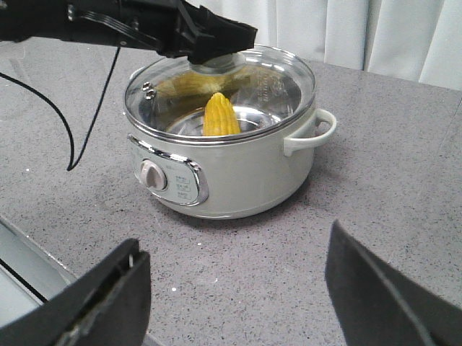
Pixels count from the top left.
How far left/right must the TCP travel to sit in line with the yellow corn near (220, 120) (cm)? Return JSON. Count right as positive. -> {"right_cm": -1.6}
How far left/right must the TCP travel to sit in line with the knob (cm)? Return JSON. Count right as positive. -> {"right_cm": -9.1}
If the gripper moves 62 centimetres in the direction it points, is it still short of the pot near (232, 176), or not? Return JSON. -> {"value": false}
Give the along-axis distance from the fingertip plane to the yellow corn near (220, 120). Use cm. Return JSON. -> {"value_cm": 35.5}
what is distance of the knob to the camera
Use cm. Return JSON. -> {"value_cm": 40.5}
